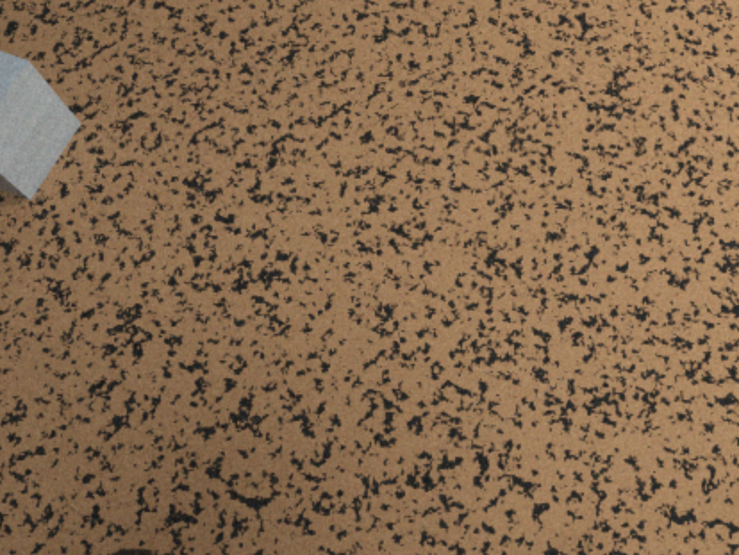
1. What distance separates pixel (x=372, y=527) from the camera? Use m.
roughly 0.206 m
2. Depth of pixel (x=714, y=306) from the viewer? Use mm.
roughly 221 mm
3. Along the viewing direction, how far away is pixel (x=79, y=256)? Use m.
roughly 0.252 m
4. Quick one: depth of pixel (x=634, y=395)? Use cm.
roughly 21.2 cm
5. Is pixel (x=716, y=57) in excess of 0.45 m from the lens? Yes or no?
no
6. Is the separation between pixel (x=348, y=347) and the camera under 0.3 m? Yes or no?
yes
